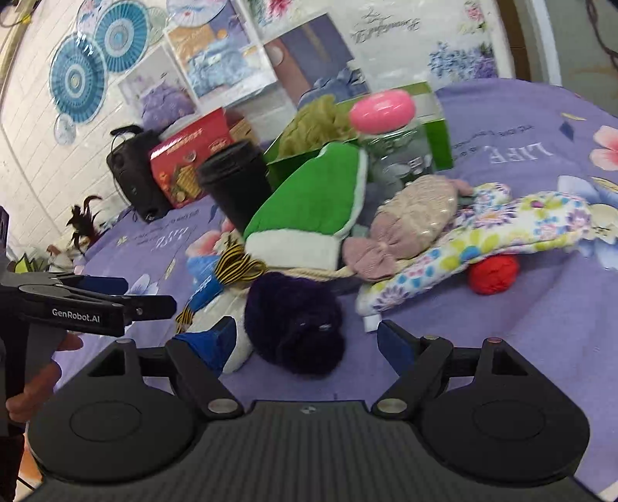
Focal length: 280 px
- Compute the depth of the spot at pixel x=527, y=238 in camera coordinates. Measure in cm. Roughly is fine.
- Around 14 centimeters
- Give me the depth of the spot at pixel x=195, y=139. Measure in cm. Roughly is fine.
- Around 55 centimeters
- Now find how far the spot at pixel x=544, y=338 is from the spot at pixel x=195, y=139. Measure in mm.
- Around 646 millimeters
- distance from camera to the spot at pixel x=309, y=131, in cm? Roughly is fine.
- Around 37 centimeters
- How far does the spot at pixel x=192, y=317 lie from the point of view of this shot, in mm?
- Around 244 millimeters
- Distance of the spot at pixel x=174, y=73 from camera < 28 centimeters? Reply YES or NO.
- NO
